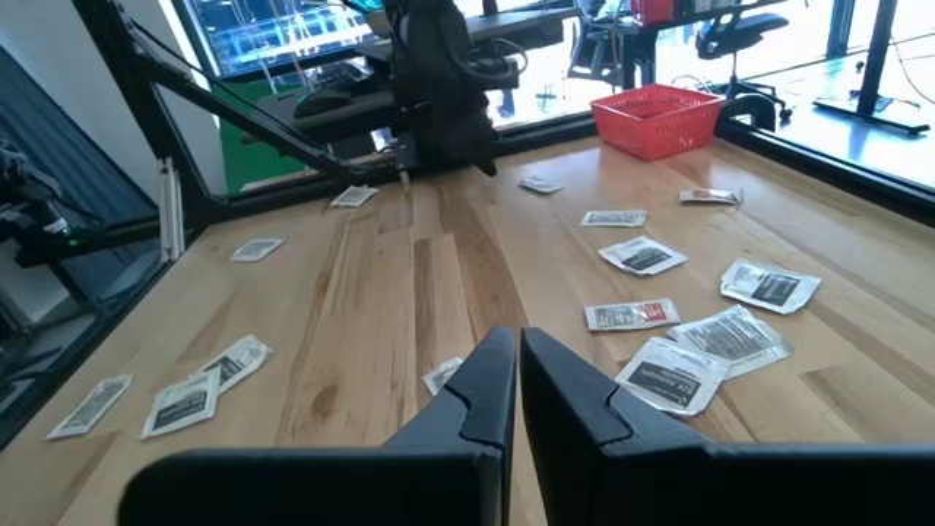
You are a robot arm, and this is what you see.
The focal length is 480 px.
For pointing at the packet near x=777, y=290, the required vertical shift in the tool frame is down.
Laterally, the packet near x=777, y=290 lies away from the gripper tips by 7.9 in right.
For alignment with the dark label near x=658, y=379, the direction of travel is right.
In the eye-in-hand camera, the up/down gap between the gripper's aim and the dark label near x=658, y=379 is 4.3 in down.
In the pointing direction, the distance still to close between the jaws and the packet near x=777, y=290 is 8.3 in.
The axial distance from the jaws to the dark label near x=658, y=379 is 5.7 in.
